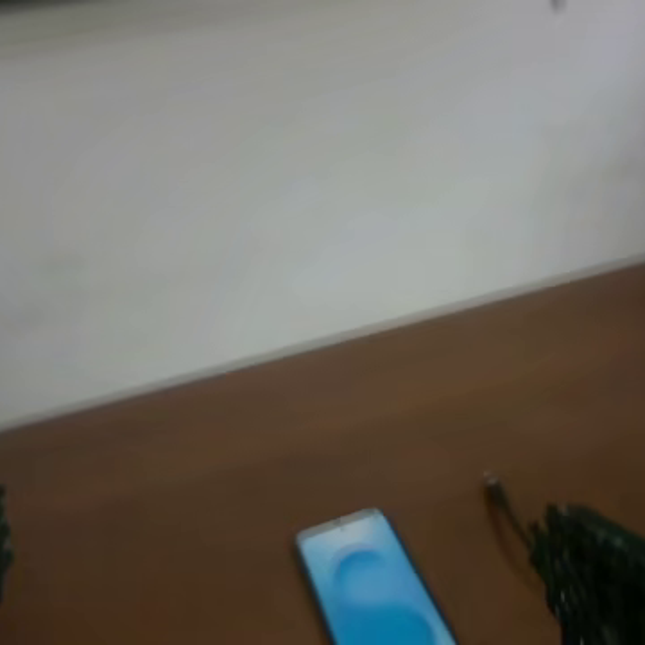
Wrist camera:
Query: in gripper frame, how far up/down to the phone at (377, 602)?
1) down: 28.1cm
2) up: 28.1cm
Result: 1
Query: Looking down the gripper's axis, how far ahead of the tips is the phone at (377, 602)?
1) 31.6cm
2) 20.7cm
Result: 2
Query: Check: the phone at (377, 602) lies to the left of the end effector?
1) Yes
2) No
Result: 2
